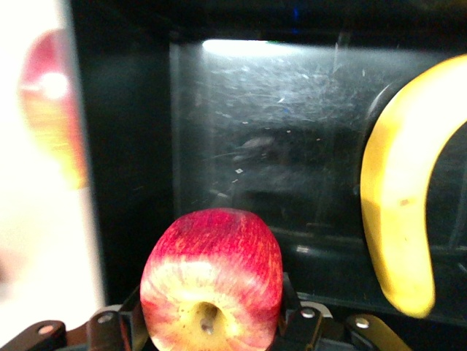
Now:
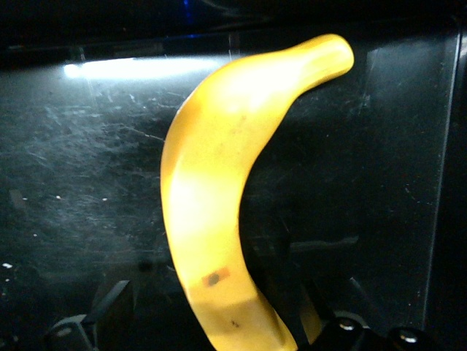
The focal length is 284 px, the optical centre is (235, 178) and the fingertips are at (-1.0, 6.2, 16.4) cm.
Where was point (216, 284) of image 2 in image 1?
[404, 206]
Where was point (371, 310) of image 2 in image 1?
out of view
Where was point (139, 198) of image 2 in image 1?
[342, 144]
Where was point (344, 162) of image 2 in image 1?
out of view
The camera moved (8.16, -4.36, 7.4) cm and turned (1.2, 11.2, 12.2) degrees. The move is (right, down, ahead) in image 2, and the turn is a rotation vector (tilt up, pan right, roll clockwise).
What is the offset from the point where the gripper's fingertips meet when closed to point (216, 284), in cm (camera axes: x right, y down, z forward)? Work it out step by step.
Same point in image 1: (404, 206)
Lens distortion: small
Corrected for the turn = (404, 206) rotated by (-1.2, -11.2, -12.2) degrees = (339, 182)
Disparity in x = 339 - 216 = 123 px
Pixels from centre = 339 - 235 = 104 px
Depth = (focal length · move right - pixels from centre · move ahead) / disparity = (284 · 8.16 - 104 · 7.4) / 123 = (2317.44 - 769.6) / 123 = 1547.84 / 123 = 12.6 cm
Right of the camera = (x - centre x) · depth / focal length = (216 - 235) · 12.6 / 284 = -0.8 cm
Down from the camera = (y - centre y) · depth / focal length = (284 - 178) · 12.6 / 284 = 4.7 cm
From the fingertips = (right, down, depth) - fingertips = (-0.8, 4.7, 12.6) - (-1.0, 6.2, 16.4) = (0.2, -1.5, -3.8) cm
Between the fingers? no
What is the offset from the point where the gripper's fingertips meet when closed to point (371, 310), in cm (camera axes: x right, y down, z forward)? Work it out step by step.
Same point in image 1: out of view, so can't triangulate
Depth by eye ≈ 18.2 cm
Right of the camera = (x - centre x) · depth / focal length = (371 - 235) · 18.2 / 284 = 8.7 cm
Down from the camera = (y - centre y) · depth / focal length = (310 - 178) · 18.2 / 284 = 8.5 cm
From the fingertips = (right, down, depth) - fingertips = (8.7, 8.5, 18.2) - (-1.0, 6.2, 16.4) = (9.7, 2.3, 1.8) cm
Between the fingers? no
